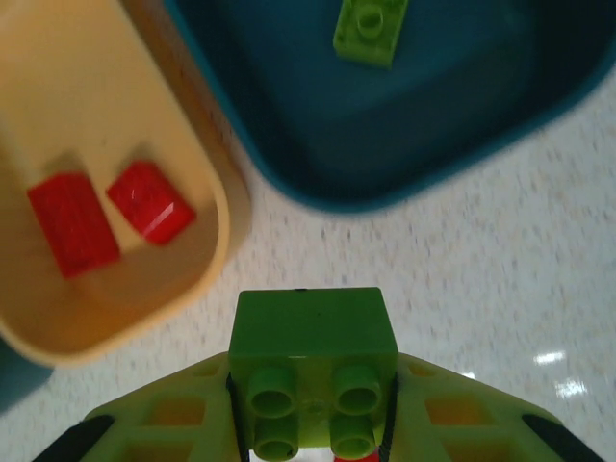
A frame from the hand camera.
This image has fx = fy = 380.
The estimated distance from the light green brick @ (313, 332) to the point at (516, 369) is 20.1 cm.
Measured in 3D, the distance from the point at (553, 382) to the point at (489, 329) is 4.8 cm.
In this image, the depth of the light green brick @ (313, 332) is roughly 7.6 cm.
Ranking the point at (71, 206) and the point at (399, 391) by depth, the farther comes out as the point at (71, 206).
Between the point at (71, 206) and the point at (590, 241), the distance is 31.2 cm.
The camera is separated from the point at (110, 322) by 24.5 cm.
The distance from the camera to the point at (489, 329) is 22.4 cm.
